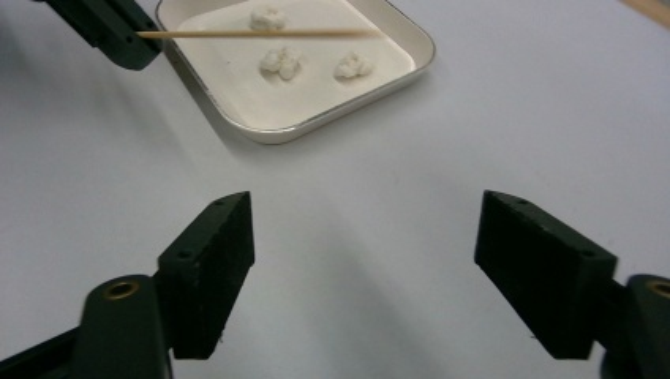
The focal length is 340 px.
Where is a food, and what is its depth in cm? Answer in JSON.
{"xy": [280, 62], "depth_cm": 21.7}
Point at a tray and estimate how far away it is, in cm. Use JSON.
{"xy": [275, 108], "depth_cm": 20.8}
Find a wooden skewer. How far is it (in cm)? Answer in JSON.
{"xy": [304, 33], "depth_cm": 24.8}
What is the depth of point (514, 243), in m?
0.082
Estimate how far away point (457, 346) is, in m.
0.147
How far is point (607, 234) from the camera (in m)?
0.183
